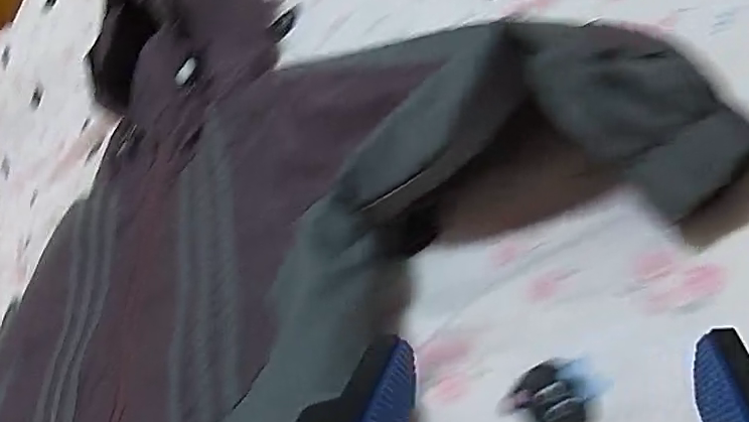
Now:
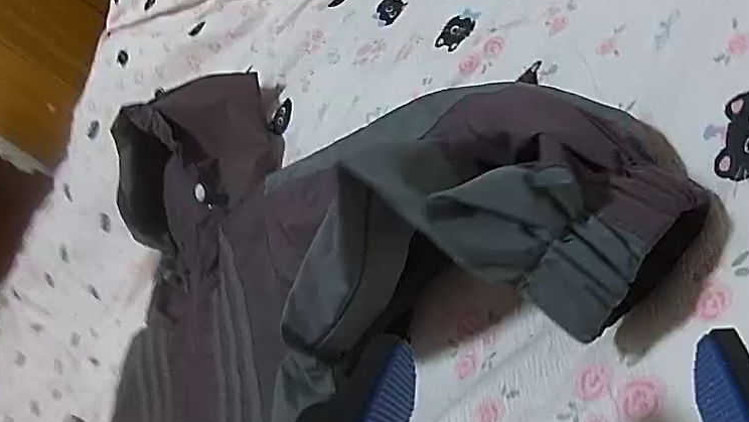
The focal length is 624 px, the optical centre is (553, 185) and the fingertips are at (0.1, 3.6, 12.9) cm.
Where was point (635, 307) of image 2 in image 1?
[700, 211]
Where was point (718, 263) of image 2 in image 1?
out of view
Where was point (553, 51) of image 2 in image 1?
[611, 15]
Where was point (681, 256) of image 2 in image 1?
[741, 178]
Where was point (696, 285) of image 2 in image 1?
out of view
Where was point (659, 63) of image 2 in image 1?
[718, 42]
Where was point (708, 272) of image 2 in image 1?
out of view
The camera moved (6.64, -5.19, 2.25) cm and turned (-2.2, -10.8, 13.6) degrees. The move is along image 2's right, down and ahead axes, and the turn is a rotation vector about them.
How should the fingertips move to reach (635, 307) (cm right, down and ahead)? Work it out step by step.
Same point in image 1: (700, 211)
Lens distortion: small
With the camera's turn undone = (700, 211) rotated by (2.2, 10.8, -13.6) degrees = (830, 136)
Disparity in x = 830 - 635 = 195 px
Pixels from centre = 830 - 553 = 277 px
Depth = (focal length * move right - pixels from centre * move ahead) / disparity = (624 * 6.64 - 277 * 2.25) / 195 = (4143.36 - 623.25) / 195 = 3520.11 / 195 = 18.1 cm
Right of the camera = (x - centre x) * depth / focal length = (635 - 553) * 18.1 / 624 = 2.4 cm
Down from the camera = (y - centre y) * depth / focal length = (307 - 185) * 18.1 / 624 = 3.5 cm
From the fingertips = (right, down, depth) - fingertips = (2.4, 3.5, 18.1) - (0.1, 3.6, 12.9) = (2.3, -0.1, 5.2) cm
Between the fingers? no
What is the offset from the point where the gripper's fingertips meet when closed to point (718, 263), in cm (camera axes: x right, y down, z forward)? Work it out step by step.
Same point in image 1: out of view, so can't triangulate
Estimated depth: about 16.9 cm
Right of the camera: about 4.6 cm
Down from the camera: about 2.2 cm
From the fingertips = (right, down, depth) - fingertips = (4.6, 2.2, 16.9) - (0.1, 3.6, 12.9) = (4.5, -1.4, 4.0) cm
Between the fingers? no
